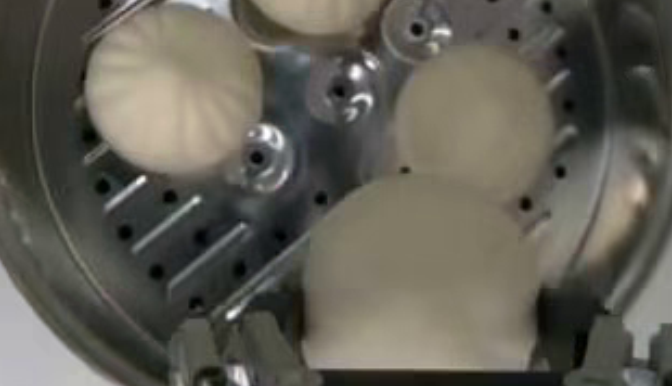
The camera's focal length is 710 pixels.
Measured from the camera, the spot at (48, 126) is 0.333 m away.
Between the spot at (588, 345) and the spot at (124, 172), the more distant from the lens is the spot at (124, 172).
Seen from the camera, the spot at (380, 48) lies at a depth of 0.352 m.
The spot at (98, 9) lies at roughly 0.344 m from the camera.
